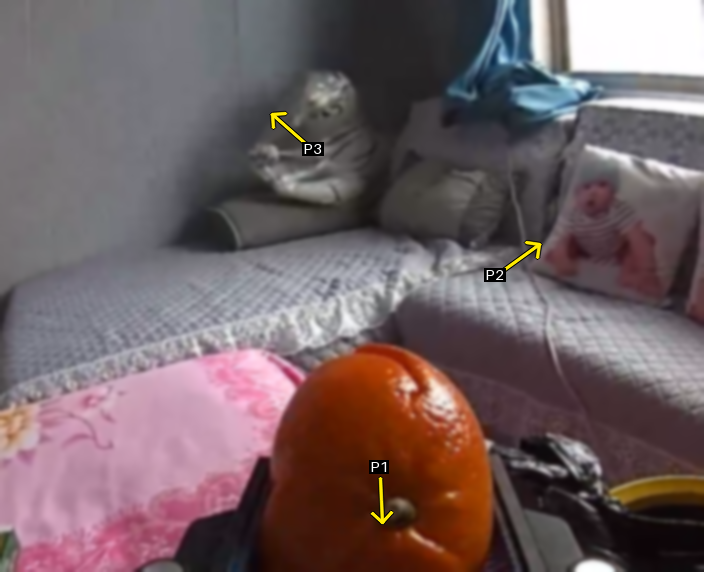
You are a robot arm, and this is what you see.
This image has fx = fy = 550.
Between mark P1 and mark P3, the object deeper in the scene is mark P3.
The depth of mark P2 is 155cm.
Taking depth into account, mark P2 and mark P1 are 158cm apart.
